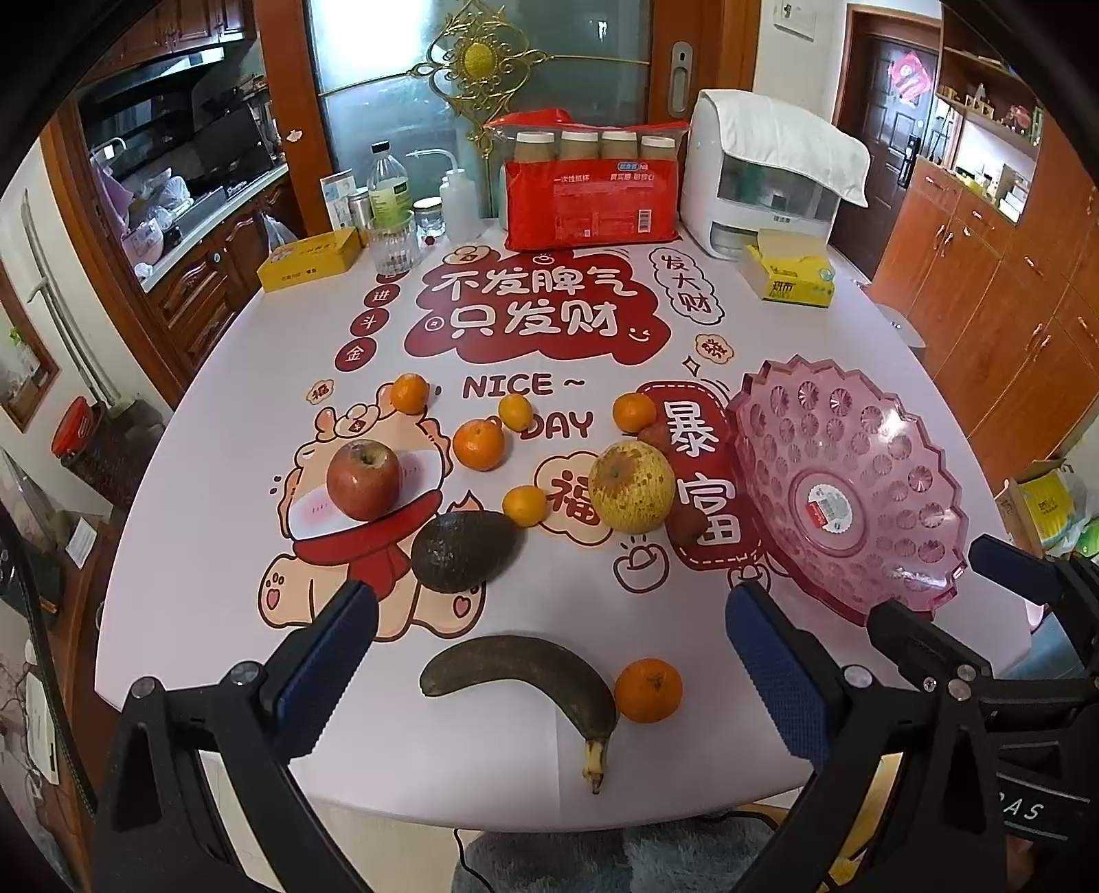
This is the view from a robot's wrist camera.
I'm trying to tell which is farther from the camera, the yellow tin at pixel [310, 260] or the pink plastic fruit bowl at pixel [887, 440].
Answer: The yellow tin
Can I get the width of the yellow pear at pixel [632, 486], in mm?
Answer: 65 millimetres
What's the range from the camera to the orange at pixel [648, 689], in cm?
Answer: 23 centimetres
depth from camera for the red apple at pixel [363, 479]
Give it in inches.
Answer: 12 inches
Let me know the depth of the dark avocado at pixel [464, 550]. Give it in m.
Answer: 0.28 metres
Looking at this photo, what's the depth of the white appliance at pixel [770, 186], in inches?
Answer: 18 inches
